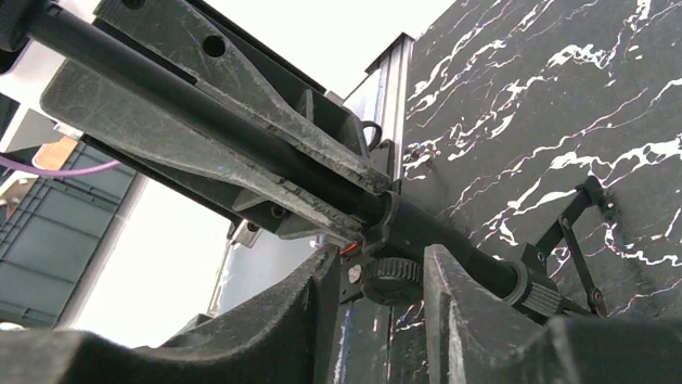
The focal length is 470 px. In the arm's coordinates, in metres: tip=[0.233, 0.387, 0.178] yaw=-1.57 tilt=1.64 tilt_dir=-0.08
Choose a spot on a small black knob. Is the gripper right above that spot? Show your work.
Small black knob: pixel (391, 274)
Where the gripper would land: (379, 253)
Error right in the image ≈ 0.000 m
Error up in the image ≈ -0.006 m
Image right, in the arm's axes = (cos(yaw), sin(yaw)) = (cos(-1.57), sin(-1.57)) = (0.001, -1.000)
Image up, in the arm's axes = (-sin(yaw), cos(yaw)) = (1.000, 0.001)
Move = error right × image right + error up × image up = 0.000 × (0.001, -1.000) + (-0.006) × (1.000, 0.001) = (-0.006, 0.000) m
Target = tip + move = (0.233, 0.387) + (-0.006, 0.000) = (0.227, 0.387) m
Distance to move = √((-0.006)² + 0.000²) = 0.006 m
Lined up (within 0.02 m)? 0.006 < 0.02, so yes
